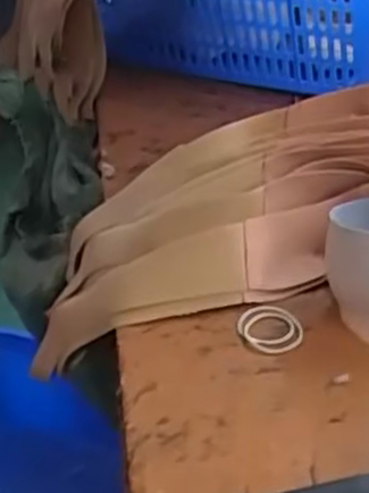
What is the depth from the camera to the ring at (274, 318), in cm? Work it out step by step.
Edges: (236, 329), (303, 329)
True size across the view ~ 4.7 cm
Size in the image = 303 - 236 = 67 px
Focal length ~ 790 px
Distance = focal length * true size / size in the image = 790 * 4.7 / 67 = 55.4 cm
